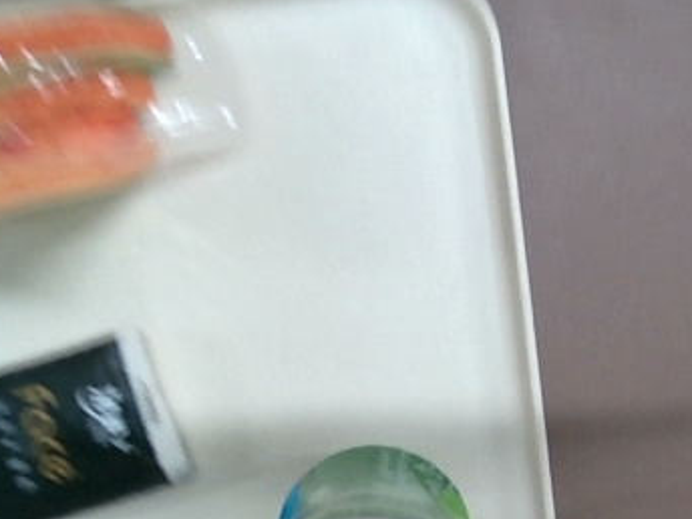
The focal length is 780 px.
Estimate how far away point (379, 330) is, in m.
0.28
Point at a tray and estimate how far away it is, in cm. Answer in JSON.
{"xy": [320, 282], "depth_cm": 27.7}
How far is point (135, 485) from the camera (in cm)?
25.6
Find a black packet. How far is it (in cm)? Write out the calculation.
Pixel: (55, 437)
Edge pixels: (31, 364), (77, 510)
Span in pixels = sqrt((77 - 31)^2 + (510 - 364)^2) = 153 px
Physical span ≈ 5.0 cm
Depth = focal length * physical span / span in pixels = 780 * 5.0 / 153 = 25.5 cm
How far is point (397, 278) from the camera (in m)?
0.28
